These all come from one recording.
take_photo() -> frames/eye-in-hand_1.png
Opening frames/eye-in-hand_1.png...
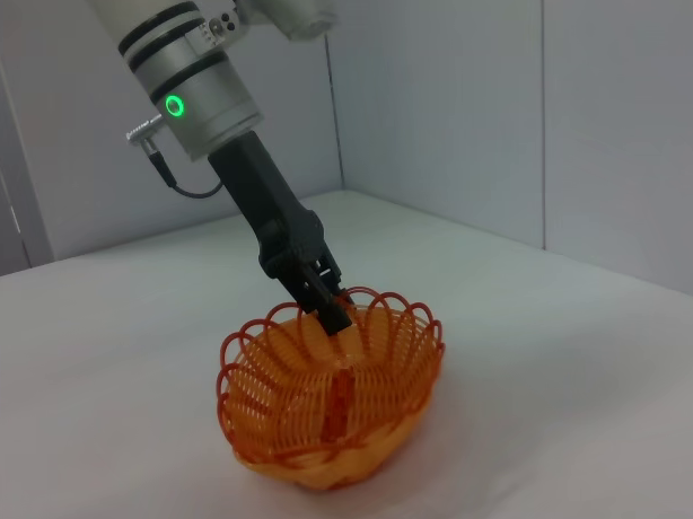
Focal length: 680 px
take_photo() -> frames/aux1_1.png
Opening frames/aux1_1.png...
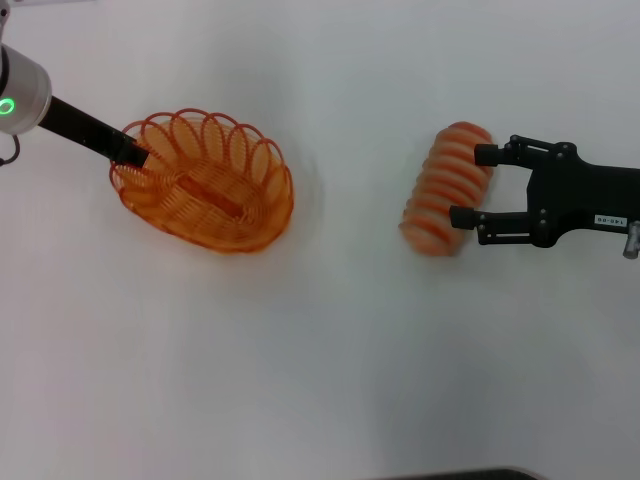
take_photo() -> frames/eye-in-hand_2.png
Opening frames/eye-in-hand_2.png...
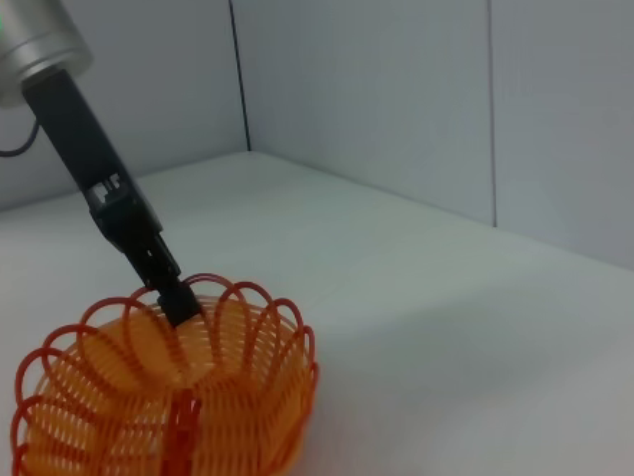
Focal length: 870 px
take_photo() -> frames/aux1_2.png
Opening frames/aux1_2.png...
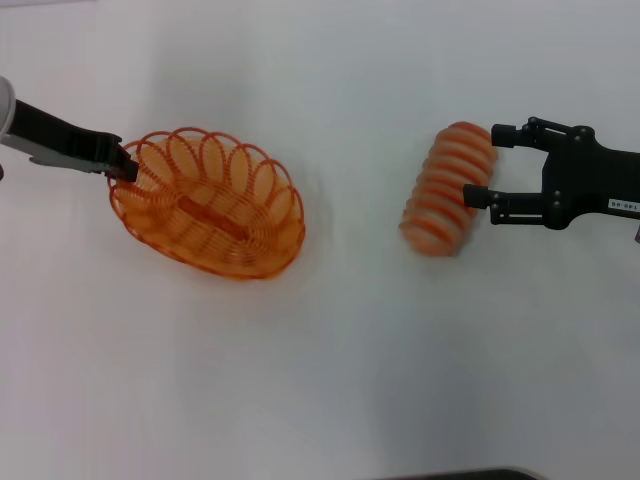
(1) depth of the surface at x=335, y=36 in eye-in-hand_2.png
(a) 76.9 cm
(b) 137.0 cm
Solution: (a) 76.9 cm
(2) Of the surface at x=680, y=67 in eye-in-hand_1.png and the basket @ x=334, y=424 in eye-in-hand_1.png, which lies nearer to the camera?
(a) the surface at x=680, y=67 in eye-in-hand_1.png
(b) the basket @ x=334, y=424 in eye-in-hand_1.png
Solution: (b) the basket @ x=334, y=424 in eye-in-hand_1.png
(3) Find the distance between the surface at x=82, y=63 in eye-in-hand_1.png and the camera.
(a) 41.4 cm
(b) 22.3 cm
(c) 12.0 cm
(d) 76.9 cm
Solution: (d) 76.9 cm
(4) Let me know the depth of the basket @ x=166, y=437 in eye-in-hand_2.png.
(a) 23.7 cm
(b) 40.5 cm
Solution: (b) 40.5 cm
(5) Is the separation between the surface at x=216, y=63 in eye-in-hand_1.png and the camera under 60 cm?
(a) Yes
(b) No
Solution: (a) Yes
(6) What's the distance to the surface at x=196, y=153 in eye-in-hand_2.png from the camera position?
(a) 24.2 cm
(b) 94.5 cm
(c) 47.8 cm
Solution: (b) 94.5 cm
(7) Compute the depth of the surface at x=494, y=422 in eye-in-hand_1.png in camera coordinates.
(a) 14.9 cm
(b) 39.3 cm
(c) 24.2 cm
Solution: (b) 39.3 cm
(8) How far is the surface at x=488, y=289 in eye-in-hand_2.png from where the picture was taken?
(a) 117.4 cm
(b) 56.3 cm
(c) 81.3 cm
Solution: (b) 56.3 cm
